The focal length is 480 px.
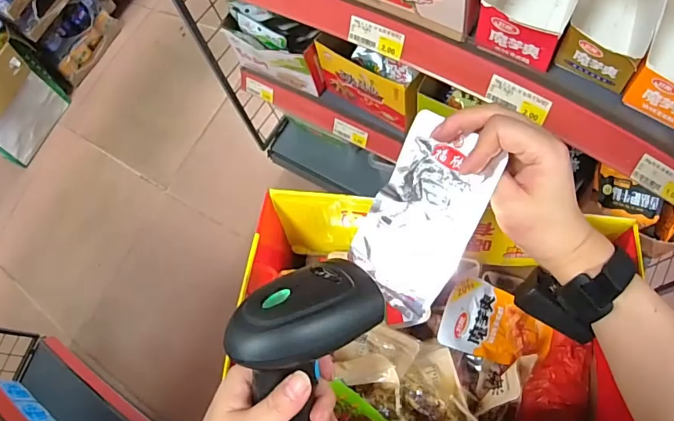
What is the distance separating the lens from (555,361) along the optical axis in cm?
41.4

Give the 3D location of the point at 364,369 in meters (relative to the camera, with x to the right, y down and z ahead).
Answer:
(0.021, 0.126, 0.367)

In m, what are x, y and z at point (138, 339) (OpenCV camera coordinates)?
(-0.511, 0.332, 1.129)

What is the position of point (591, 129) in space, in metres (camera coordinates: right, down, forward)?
(0.229, -0.073, 0.387)

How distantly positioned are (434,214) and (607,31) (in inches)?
10.87

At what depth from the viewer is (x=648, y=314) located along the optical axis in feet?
0.881

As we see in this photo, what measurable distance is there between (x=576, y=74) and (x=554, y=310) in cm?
21.2

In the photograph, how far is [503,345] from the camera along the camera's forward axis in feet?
1.448

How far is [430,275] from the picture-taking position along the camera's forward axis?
1.098 ft

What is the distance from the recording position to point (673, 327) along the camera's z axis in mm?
260

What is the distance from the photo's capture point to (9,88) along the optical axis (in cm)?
112.8

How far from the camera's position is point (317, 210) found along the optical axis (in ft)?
1.485

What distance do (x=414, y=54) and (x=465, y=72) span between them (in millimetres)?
54

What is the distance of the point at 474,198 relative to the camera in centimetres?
31.2

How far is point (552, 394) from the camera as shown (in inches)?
15.41
